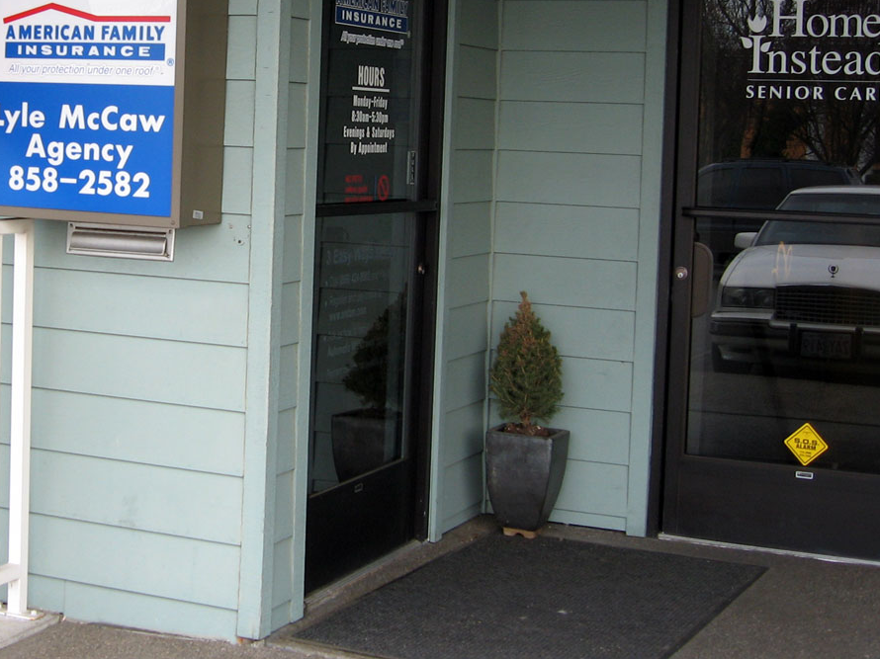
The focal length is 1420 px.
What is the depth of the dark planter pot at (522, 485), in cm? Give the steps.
Edges: (526, 433), (526, 530)
Physical span: about 30.7 cm
Apparent span = 530 - 433 = 97 px
Depth = focal length * physical span / apparent span = 1420 * 30.7 / 97 = 449.4 cm
